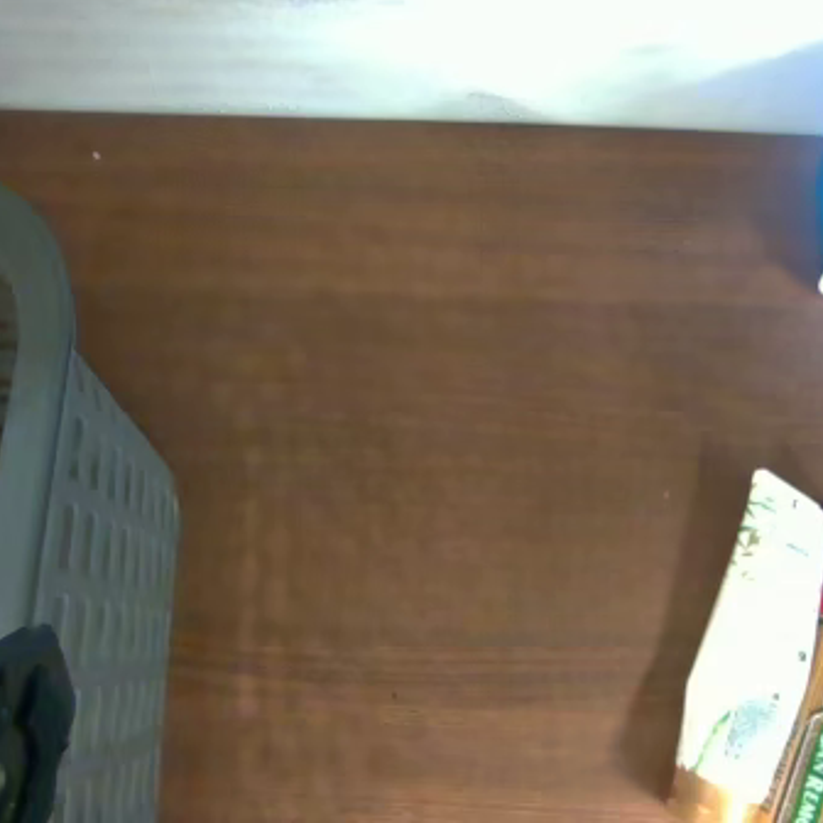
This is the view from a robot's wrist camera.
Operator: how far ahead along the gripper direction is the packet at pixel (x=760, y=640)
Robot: ~28.9 cm.
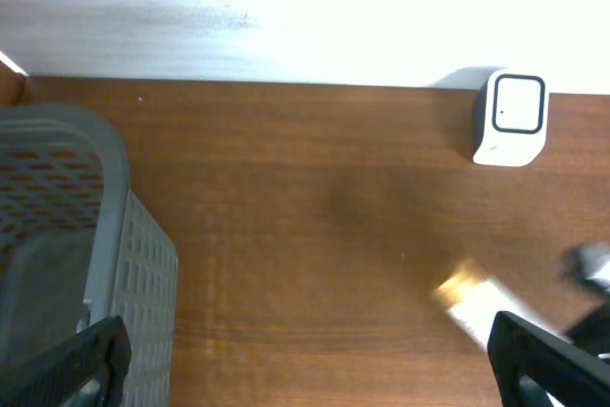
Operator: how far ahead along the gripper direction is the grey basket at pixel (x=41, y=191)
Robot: ~29.6 cm.
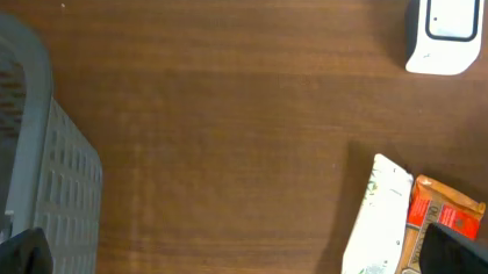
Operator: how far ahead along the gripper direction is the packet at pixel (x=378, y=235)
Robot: ~28.9 cm.
